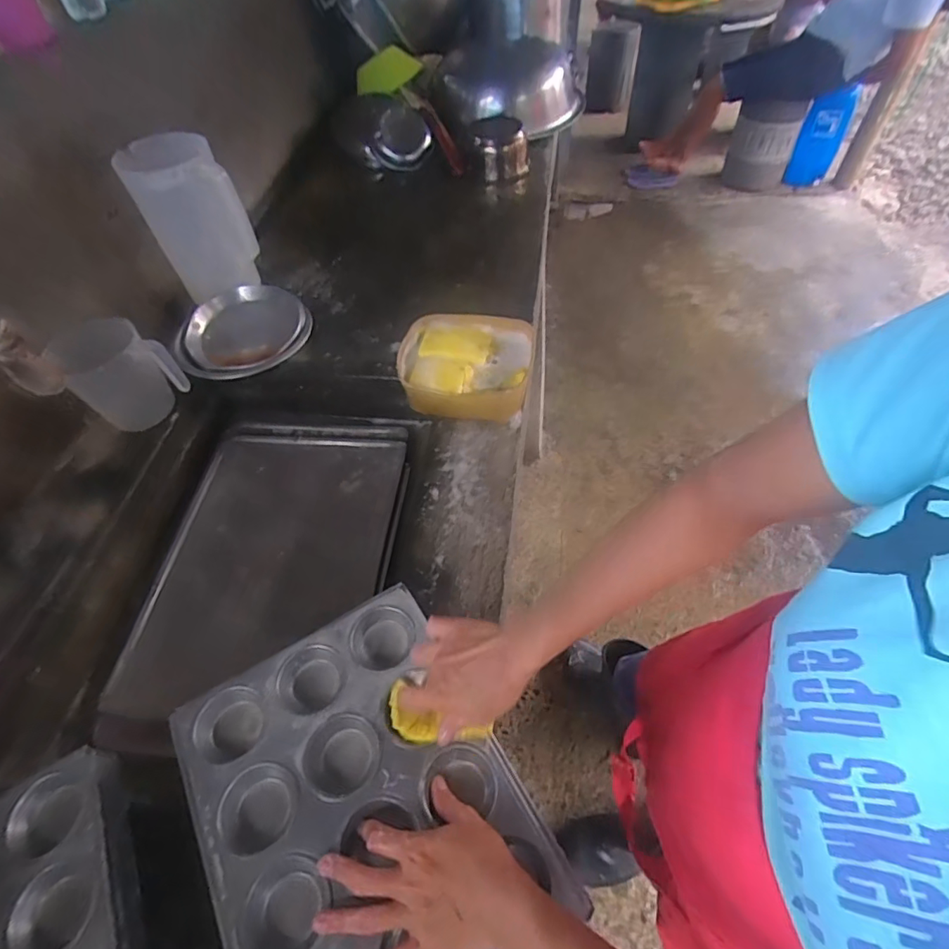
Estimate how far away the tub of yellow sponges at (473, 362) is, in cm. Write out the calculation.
Edges: (396, 367), (531, 367)
Physical size ≈ 21.2 cm
Size in pixels = 531 - 396 = 135 px
Focal length ≈ 510 px
Distance = focal length · physical size / size in pixels = 510 · 21.2 / 135 = 80.1 cm
